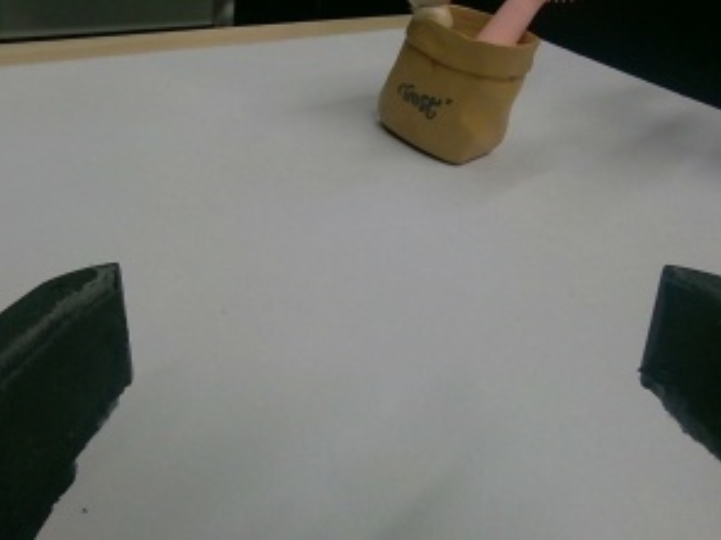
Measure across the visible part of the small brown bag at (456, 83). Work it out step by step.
True size ≈ 7.4 cm
Edges: (397, 60), (510, 105)
Apparent size = √((510 - 397)² + (105 - 60)²) = 122 px
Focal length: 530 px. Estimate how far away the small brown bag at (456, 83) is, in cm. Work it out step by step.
Distance = focal length × true size / apparent size = 530 × 7.4 / 122 = 32.1 cm
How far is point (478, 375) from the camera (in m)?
0.201
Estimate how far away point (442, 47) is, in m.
0.302
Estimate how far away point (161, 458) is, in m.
0.153
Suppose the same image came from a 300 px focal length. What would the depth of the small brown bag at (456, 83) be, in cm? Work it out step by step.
Distance = focal length × true size / apparent size = 300 × 7.4 / 122 = 18.2 cm
